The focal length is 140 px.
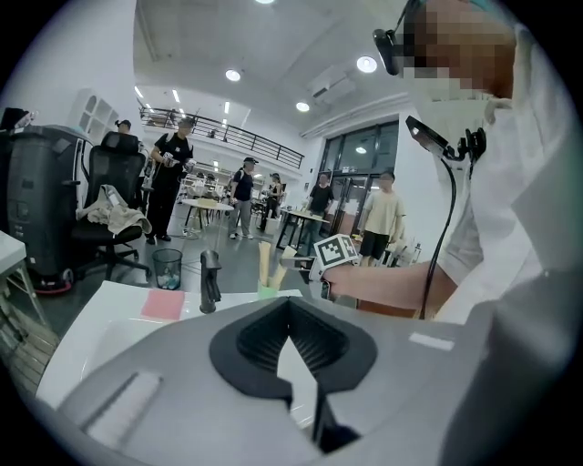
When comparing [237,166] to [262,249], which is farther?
[237,166]

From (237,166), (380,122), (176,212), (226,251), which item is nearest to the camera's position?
(226,251)

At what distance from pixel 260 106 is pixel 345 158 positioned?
14.572 ft

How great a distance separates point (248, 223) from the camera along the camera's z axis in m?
2.586

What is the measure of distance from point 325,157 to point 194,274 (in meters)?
6.588

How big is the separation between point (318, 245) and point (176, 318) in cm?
40.8

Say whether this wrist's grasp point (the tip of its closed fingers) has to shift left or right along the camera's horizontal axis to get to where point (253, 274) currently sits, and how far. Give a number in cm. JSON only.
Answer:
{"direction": "left", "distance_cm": 40.6}

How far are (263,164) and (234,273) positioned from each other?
568.3 centimetres

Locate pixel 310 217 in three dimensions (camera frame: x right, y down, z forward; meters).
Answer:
(0.349, -0.209, 2.188)

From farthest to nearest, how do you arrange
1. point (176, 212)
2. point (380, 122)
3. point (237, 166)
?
point (237, 166) → point (380, 122) → point (176, 212)

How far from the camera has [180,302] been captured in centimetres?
30.5

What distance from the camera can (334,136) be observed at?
5.343 m

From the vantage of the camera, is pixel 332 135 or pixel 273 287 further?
pixel 332 135

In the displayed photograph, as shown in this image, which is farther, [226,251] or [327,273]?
[226,251]

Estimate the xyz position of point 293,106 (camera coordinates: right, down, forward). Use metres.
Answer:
(0.228, -5.407, 4.715)

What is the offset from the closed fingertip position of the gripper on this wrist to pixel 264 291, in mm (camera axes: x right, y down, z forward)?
(-80, 130, 279)

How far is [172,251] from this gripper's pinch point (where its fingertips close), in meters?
1.264

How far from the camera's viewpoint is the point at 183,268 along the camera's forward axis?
115.9 centimetres

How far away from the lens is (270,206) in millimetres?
3595

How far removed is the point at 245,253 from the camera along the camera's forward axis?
198.0cm

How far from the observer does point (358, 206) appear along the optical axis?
426.7cm

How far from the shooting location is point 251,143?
5509 millimetres

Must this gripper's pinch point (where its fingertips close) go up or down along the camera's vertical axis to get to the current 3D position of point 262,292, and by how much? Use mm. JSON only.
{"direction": "down", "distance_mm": 134}

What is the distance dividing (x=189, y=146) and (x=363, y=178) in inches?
187.84

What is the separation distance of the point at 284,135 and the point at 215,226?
5.731m

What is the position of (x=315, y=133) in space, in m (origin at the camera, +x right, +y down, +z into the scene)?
(1.304, -4.706, 5.731)

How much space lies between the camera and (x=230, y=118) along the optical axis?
566.8cm
